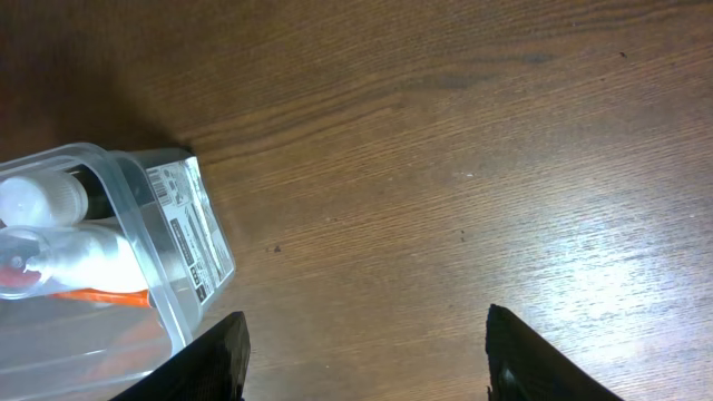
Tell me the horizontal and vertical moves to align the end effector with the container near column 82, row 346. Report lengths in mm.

Go 251 mm left and 190 mm down.

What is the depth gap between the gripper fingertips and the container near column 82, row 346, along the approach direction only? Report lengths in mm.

171 mm forward.

